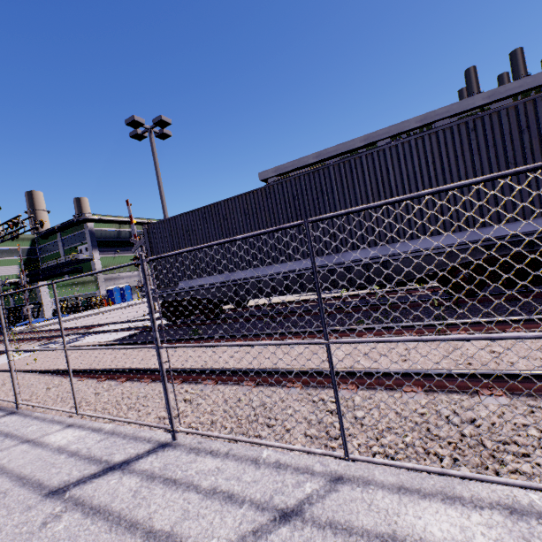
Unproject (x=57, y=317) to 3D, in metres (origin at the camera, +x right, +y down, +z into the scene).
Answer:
(-23.72, 5.17, 30.91)

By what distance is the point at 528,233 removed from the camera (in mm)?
5773

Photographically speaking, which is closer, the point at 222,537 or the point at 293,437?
the point at 222,537

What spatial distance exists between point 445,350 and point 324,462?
2.76 m

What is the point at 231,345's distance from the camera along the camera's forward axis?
112 inches

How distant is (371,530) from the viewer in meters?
1.92

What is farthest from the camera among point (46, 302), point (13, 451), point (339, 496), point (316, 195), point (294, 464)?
point (46, 302)

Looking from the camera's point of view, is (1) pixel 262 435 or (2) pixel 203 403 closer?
(1) pixel 262 435

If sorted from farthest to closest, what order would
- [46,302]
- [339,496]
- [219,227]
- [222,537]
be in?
[46,302] > [219,227] > [339,496] > [222,537]

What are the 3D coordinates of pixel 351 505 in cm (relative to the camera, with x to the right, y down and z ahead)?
(60, 176, 214)

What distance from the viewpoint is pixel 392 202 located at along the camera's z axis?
82.0 inches

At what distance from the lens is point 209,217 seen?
31.4 feet

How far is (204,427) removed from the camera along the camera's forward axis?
3.45m

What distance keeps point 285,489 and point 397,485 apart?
0.90 metres

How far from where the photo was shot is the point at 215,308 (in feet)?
33.0

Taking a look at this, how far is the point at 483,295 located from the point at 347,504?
20.5 ft

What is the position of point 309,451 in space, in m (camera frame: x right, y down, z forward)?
(0.35, 1.63, 2.57)

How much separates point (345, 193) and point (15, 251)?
6225 centimetres

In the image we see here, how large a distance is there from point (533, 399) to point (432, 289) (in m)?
6.59

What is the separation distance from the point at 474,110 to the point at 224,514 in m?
26.6

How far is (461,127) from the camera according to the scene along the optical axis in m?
6.29

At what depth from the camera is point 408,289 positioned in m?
9.14

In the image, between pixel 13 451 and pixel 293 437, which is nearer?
pixel 293 437
